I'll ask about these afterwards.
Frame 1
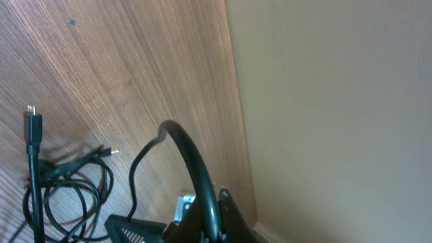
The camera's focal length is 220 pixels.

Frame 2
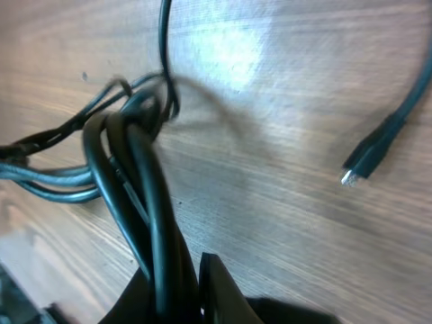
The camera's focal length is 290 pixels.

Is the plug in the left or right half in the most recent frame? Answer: right
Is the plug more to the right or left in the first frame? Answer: left
